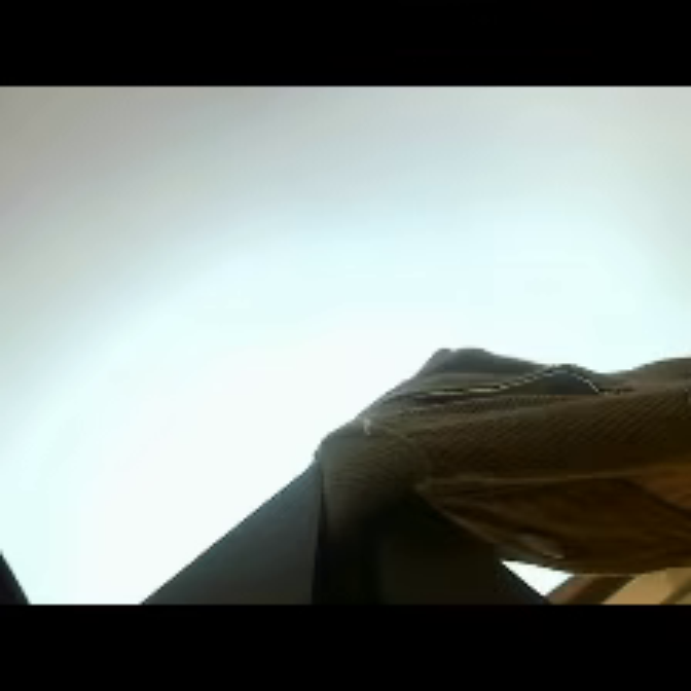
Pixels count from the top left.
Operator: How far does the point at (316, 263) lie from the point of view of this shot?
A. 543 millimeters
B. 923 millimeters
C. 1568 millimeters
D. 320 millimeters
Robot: A. 543 millimeters
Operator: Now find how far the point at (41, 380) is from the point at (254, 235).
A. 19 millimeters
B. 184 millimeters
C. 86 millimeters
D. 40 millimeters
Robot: B. 184 millimeters
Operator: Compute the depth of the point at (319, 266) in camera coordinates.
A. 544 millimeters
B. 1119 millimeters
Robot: A. 544 millimeters
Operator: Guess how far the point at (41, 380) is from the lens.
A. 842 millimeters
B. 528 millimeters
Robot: B. 528 millimeters
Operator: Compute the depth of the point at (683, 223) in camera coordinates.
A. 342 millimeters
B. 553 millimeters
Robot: B. 553 millimeters
